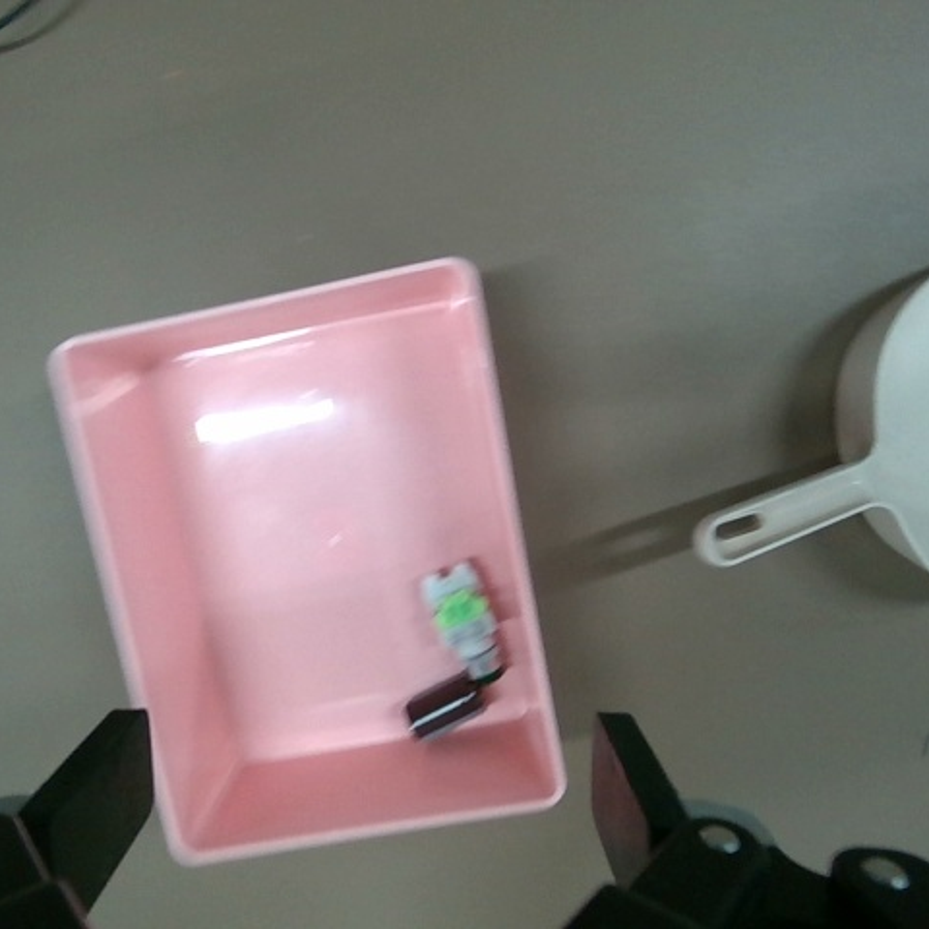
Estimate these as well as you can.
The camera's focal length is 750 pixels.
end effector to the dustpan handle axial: 284 mm
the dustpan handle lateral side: right
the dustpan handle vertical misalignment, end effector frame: up by 14 mm
